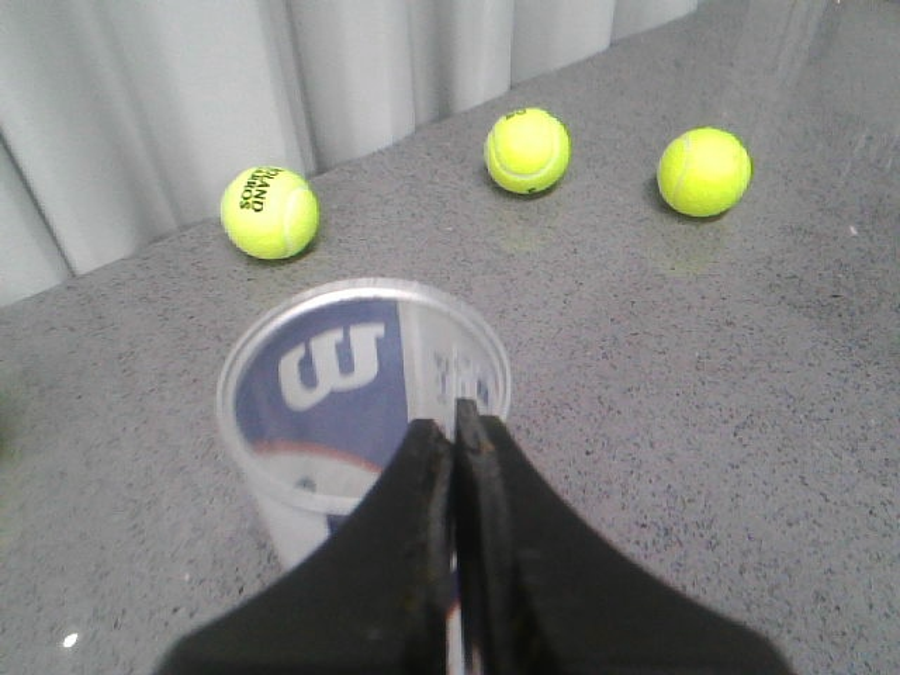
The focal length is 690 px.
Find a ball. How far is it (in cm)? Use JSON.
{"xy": [270, 207], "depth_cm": 49.0}
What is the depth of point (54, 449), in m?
0.421
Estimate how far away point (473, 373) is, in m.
0.244
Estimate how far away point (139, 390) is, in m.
0.451
